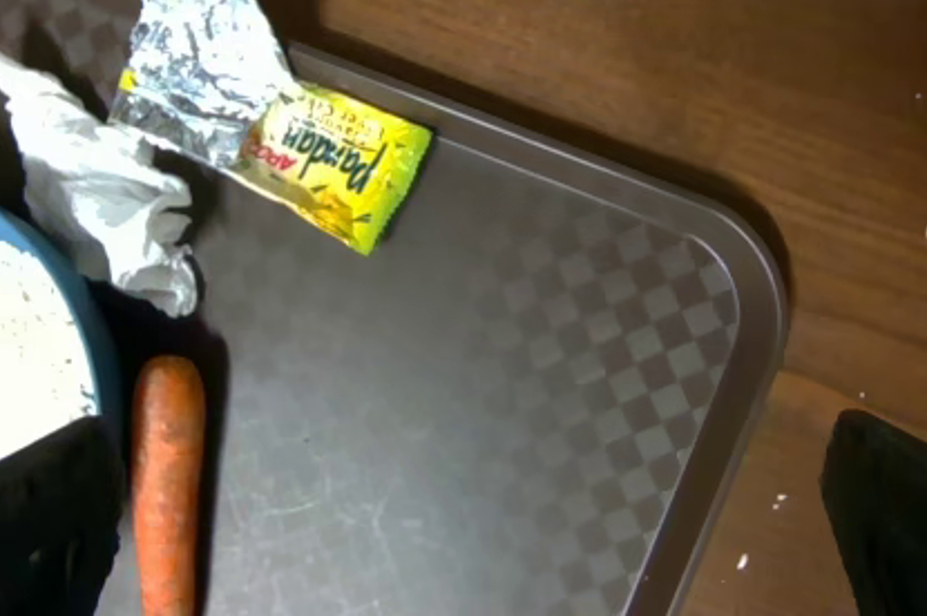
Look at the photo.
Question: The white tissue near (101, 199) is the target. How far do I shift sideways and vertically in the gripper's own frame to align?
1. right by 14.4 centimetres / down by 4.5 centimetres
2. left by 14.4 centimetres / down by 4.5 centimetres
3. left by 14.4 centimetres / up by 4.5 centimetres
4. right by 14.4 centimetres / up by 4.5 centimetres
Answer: 2. left by 14.4 centimetres / down by 4.5 centimetres

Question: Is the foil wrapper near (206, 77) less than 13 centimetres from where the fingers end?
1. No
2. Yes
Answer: 1. No

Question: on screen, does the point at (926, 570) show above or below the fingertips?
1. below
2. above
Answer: 1. below

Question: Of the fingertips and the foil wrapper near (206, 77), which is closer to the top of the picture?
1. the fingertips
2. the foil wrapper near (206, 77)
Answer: 2. the foil wrapper near (206, 77)

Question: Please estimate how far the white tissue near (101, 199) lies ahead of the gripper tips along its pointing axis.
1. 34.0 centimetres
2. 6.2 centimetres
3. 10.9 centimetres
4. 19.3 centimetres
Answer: 4. 19.3 centimetres

